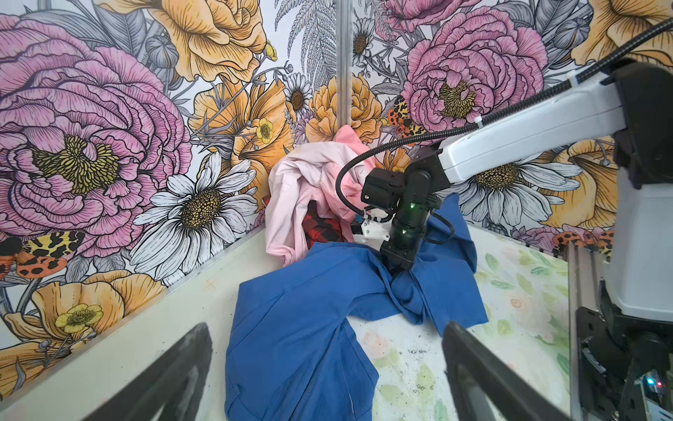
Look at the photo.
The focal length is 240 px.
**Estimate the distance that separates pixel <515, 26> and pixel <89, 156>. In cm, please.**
Roughly 88.3 centimetres

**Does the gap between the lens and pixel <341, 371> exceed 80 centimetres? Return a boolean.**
False

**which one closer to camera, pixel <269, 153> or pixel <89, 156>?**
Pixel <89, 156>

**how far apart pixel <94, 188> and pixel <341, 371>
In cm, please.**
Roughly 52.1 centimetres

